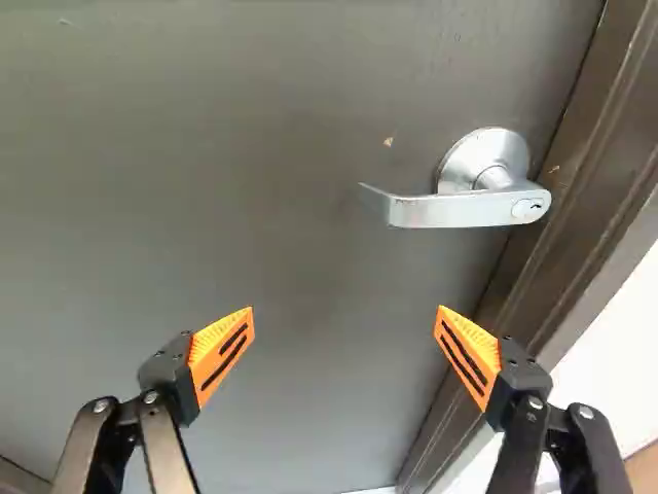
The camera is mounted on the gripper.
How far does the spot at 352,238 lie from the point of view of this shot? 0.259 m
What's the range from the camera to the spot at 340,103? 0.191 m
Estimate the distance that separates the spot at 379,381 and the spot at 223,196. 0.374 m
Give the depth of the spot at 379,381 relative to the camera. 0.417 m
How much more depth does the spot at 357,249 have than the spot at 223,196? 0.047 m
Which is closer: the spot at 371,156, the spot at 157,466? The spot at 157,466
